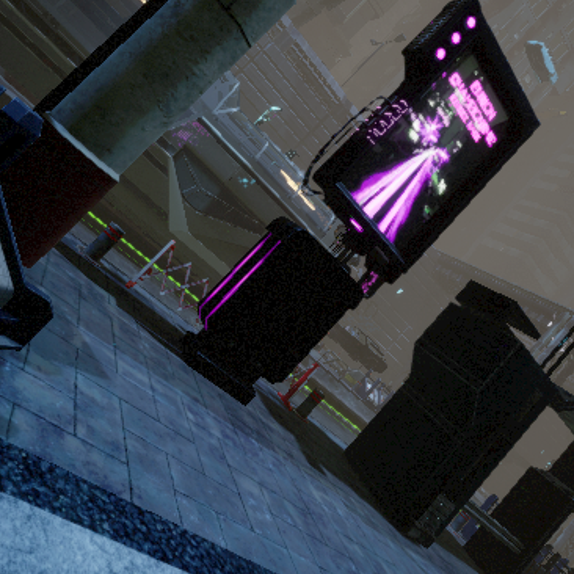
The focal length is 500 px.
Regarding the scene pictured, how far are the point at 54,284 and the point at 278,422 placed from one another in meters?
3.87

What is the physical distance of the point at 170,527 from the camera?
334 centimetres

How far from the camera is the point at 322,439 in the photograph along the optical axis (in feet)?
29.9

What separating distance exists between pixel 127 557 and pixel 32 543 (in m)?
0.57

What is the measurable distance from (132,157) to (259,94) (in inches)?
1142

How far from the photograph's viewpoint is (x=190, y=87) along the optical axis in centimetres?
456

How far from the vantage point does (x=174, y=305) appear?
14933 mm

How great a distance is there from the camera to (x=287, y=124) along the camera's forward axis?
108 ft

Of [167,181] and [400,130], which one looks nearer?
[400,130]

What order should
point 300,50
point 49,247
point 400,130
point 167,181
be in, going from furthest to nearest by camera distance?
point 300,50 → point 167,181 → point 400,130 → point 49,247

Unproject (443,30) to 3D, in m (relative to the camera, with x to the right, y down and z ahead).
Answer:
(2.06, -3.39, 6.20)

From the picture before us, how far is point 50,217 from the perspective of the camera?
4508 millimetres

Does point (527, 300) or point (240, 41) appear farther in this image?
point (527, 300)

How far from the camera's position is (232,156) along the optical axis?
582 inches

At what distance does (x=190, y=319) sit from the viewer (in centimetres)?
1500

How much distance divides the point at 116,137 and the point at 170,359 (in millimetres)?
2750

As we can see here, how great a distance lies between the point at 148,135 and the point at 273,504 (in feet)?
11.9

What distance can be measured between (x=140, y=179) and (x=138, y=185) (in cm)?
19

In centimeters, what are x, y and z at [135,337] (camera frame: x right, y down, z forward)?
(-166, 54, 584)

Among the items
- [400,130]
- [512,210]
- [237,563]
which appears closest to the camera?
[237,563]

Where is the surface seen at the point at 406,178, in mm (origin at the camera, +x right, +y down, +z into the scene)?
(1718, -1567, 6910)

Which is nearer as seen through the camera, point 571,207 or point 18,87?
point 18,87

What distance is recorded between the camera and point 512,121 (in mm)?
7178
